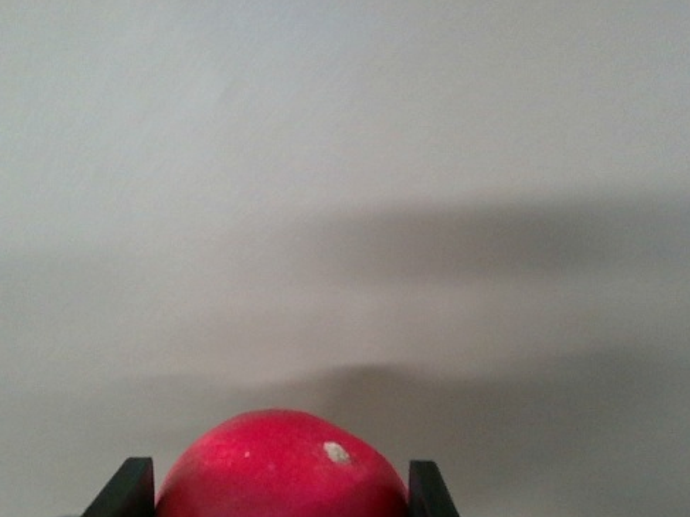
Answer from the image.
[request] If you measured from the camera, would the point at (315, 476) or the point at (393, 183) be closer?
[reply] point at (315, 476)
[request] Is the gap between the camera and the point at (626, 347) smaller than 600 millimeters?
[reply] yes
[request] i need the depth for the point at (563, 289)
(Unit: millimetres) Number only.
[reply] 221
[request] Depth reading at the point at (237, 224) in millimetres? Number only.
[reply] 229
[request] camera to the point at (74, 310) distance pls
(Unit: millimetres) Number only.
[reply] 242
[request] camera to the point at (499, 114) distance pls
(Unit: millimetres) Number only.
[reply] 213
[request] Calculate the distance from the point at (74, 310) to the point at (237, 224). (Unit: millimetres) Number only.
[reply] 87
